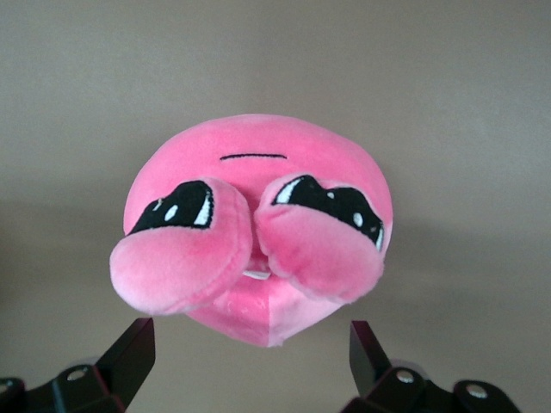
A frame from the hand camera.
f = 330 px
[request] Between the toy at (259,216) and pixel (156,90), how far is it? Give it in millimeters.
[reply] 213 mm
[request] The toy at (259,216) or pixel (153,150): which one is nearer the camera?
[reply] the toy at (259,216)
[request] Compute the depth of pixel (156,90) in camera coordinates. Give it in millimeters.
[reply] 290 mm
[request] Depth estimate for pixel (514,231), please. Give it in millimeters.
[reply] 301 mm
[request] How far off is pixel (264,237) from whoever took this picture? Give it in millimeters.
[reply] 130 mm
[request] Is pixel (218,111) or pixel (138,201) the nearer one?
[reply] pixel (138,201)
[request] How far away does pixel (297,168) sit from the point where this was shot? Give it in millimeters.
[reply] 174 mm
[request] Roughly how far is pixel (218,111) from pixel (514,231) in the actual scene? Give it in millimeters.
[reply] 288 mm
